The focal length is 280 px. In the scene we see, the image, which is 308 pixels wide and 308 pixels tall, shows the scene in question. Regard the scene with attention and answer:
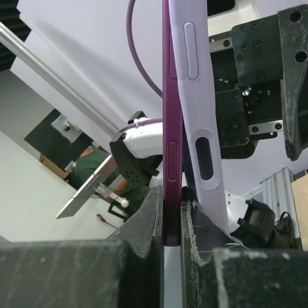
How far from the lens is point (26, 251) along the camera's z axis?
35 millimetres

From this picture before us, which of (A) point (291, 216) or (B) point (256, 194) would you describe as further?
(B) point (256, 194)

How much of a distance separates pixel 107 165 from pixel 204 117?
3.917 feet

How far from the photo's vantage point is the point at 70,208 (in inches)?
53.43

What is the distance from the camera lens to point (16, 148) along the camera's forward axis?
3.064 meters

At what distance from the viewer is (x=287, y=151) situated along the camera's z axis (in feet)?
0.534

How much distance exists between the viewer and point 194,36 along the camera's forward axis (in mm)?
97

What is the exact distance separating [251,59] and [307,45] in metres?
0.046

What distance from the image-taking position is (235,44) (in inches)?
9.01

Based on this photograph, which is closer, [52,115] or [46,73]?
[46,73]

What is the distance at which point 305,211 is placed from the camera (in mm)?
620

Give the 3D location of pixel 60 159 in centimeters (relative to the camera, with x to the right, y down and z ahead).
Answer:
(-41.5, 2.8, 128.1)

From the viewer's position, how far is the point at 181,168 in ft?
0.368

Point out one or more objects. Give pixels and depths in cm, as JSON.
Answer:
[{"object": "lilac case", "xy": [200, 115], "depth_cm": 10.4}]

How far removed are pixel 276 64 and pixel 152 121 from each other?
291mm

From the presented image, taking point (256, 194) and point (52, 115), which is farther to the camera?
point (52, 115)

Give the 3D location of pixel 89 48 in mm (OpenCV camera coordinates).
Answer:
(-194, -320, 864)

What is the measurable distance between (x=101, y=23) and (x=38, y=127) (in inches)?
24.14
